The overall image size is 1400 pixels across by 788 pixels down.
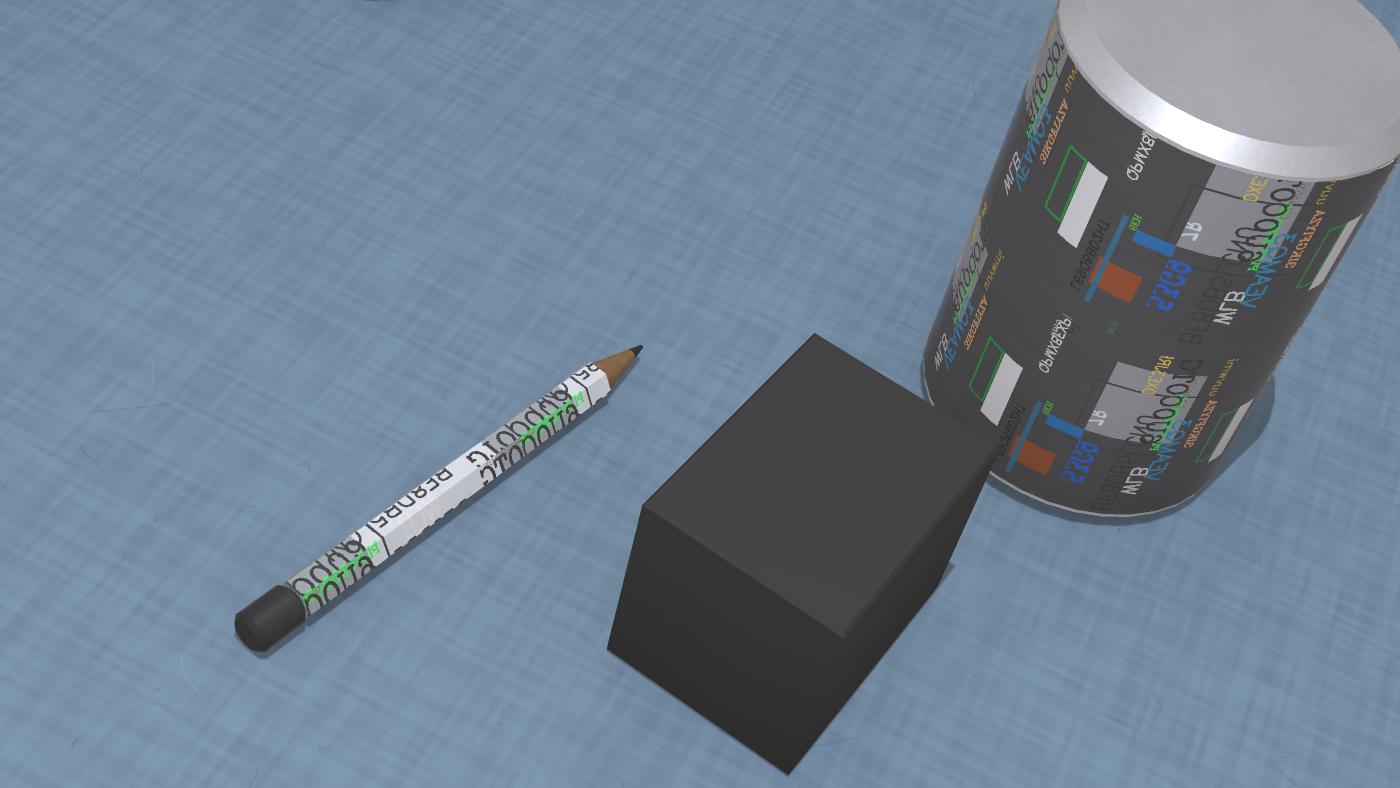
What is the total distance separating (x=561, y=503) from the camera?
0.402m

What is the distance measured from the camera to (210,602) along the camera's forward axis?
0.370 m

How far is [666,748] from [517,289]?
0.414ft

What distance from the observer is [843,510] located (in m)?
0.351

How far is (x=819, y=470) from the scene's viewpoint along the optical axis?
356 mm

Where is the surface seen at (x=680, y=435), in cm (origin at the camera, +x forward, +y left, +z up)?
(42.1, 0.4, -0.9)

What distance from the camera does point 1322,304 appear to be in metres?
0.491

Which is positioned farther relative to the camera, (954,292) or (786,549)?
(954,292)

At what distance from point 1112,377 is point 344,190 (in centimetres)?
18.9

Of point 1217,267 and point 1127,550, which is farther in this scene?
point 1127,550

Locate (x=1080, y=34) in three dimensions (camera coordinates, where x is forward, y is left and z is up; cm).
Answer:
(36.3, -7.3, 6.9)

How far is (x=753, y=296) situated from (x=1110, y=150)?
0.390ft

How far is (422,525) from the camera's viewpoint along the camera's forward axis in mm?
384

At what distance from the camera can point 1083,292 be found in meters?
0.380

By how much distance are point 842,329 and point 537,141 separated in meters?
0.094

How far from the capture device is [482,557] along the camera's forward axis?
1.276 ft

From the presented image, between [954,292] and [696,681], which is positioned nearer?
[696,681]

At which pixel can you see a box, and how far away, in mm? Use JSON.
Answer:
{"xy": [796, 548], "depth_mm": 343}

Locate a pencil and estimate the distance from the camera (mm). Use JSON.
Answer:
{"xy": [424, 505], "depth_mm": 384}
